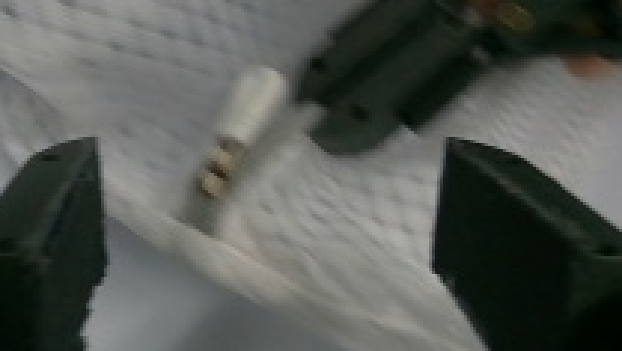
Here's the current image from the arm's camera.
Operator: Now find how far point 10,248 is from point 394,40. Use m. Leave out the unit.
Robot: 0.097
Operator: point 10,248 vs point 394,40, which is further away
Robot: point 394,40
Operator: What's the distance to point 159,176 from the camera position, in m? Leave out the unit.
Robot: 0.158
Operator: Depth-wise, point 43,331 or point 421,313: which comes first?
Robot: point 43,331
